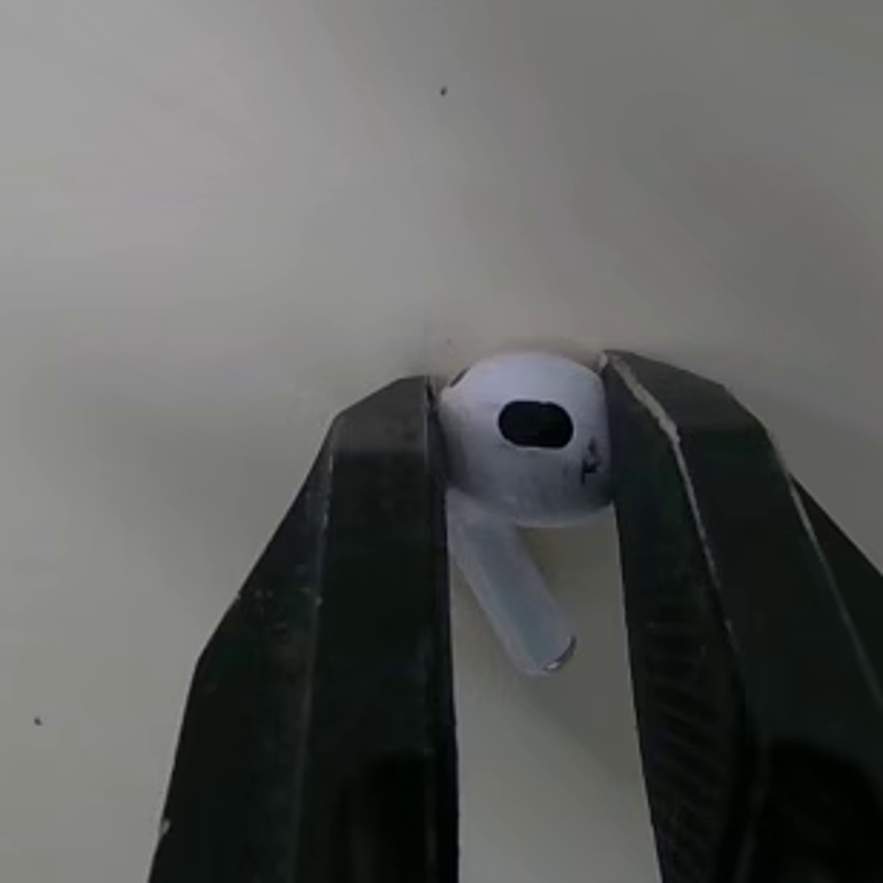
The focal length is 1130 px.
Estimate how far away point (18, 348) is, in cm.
10.7
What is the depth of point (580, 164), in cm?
9.9
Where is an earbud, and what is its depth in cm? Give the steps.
Location: (511, 465)
Opposite edges: (516, 350), (546, 676)
Size in the image = √((546 - 516)² + (676 - 350)²) = 327 px
True size ≈ 3.0 cm
Depth = focal length · true size / size in the image = 1130 · 3.0 / 327 = 10.4 cm
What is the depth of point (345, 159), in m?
0.10
